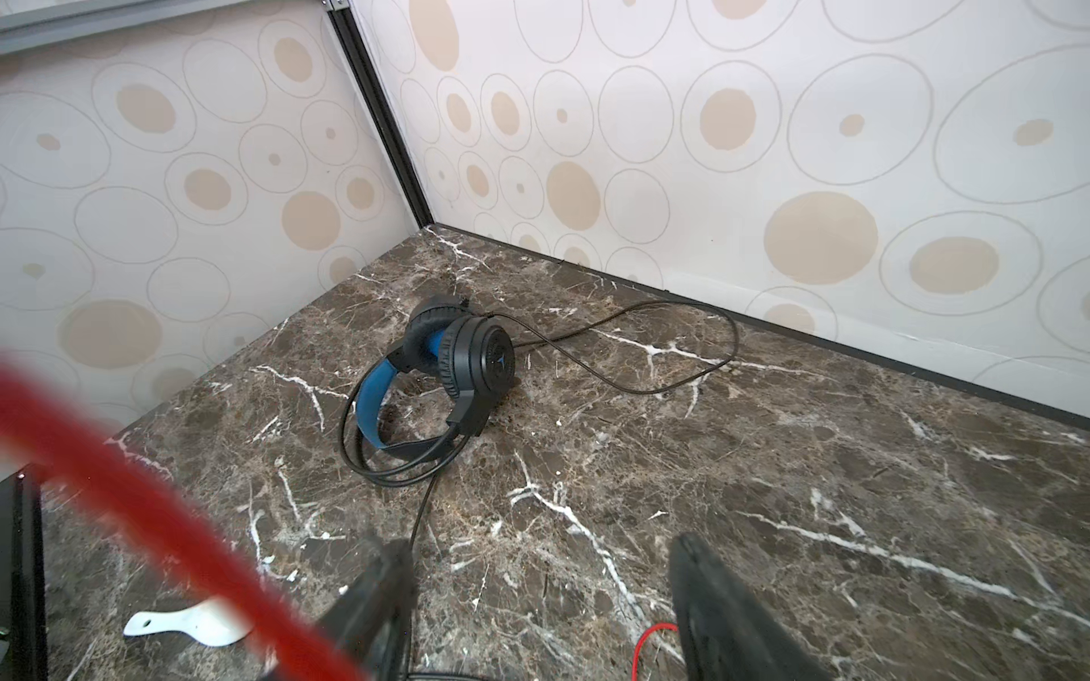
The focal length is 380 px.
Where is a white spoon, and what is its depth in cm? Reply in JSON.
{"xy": [210, 620], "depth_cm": 34.0}
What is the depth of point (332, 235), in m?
0.782
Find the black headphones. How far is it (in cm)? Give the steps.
Position in the image: (456, 344)
Edges: (368, 476), (488, 315)
Apparent span = sqrt((488 - 368)**2 + (476 - 315)**2) = 201 px
Actual span ~ 22.1 cm
Distance = focal length * actual span / apparent span = 380 * 22.1 / 201 = 41.8 cm
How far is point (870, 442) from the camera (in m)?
0.354
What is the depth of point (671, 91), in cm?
42.6
